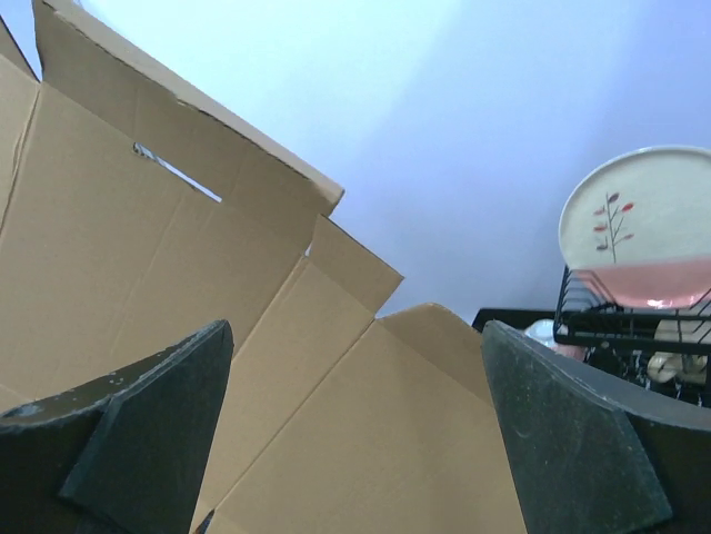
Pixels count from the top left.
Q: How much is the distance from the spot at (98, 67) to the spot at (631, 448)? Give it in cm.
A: 26.9
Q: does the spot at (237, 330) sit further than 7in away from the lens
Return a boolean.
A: True
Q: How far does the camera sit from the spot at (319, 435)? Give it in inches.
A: 12.0
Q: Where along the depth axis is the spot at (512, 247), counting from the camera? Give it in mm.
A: 811
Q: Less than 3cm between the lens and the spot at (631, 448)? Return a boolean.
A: False
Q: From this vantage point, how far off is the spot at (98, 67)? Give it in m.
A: 0.221
